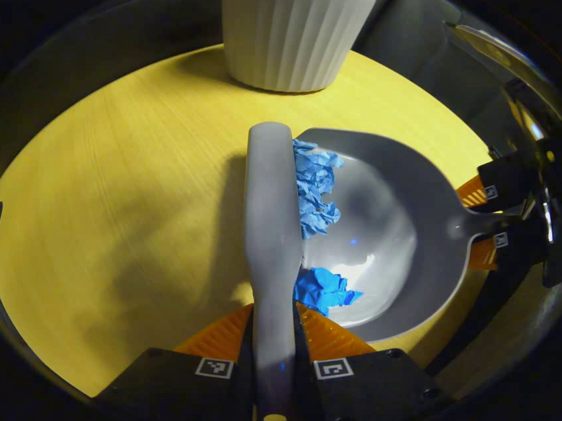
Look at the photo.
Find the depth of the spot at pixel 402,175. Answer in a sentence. In this image, the depth of the spot at pixel 402,175 is roughly 20.3 cm.
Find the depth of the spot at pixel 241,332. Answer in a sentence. In this image, the depth of the spot at pixel 241,332 is roughly 9.1 cm.
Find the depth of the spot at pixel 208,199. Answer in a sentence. In this image, the depth of the spot at pixel 208,199 is roughly 19.9 cm.
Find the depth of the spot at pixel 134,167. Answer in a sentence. In this image, the depth of the spot at pixel 134,167 is roughly 20.3 cm.
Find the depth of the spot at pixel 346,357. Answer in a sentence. In this image, the depth of the spot at pixel 346,357 is roughly 6.2 cm.
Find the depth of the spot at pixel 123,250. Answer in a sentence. In this image, the depth of the spot at pixel 123,250 is roughly 17.0 cm.
